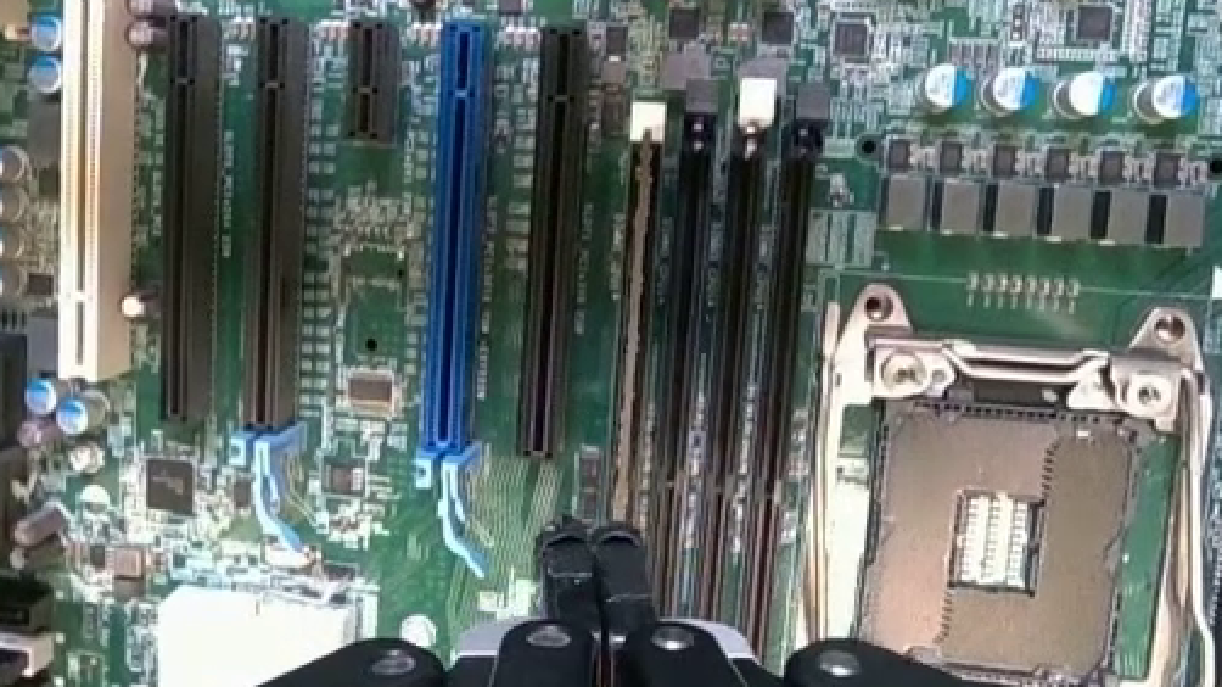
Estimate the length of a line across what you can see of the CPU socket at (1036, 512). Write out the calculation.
Physical size ≈ 7.4 cm
Edges: (812, 497), (1201, 524)
Apparent size = √((1201 - 812)² + (524 - 497)²) = 390 px
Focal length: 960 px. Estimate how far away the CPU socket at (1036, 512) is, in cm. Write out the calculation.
Depth = focal length × physical size / apparent size = 960 × 7.4 / 390 = 18.2 cm
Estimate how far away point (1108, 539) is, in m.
0.193
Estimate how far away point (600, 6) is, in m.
0.200
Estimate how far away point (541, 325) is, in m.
0.198
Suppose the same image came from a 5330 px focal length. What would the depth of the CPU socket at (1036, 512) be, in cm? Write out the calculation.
Depth = focal length × physical size / apparent size = 5330 × 7.4 / 390 = 101.1 cm
